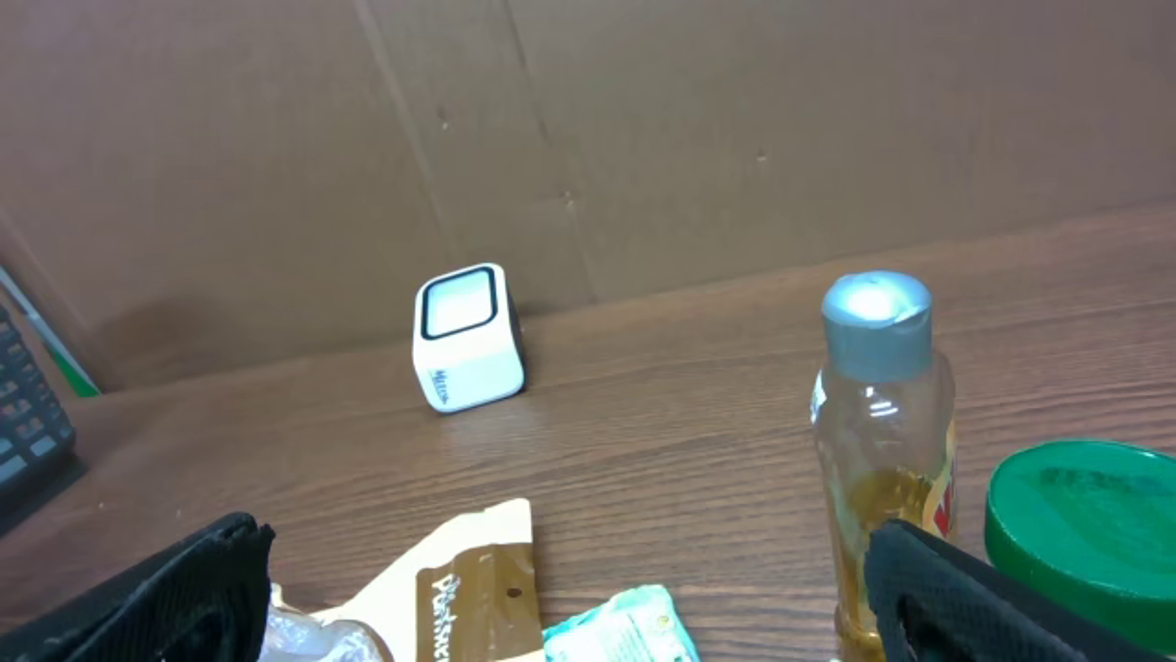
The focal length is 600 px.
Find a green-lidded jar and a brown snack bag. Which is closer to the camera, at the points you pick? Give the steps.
Green-lidded jar: at (1079, 525), depth ≈ 18.4 cm
Brown snack bag: at (447, 605), depth ≈ 28.8 cm
Comparison: 18.4 < 28.8
Answer: green-lidded jar
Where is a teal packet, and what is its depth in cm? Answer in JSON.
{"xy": [631, 631], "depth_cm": 25.8}
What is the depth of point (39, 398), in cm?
59.4
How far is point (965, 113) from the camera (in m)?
0.499
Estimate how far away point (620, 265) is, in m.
0.629
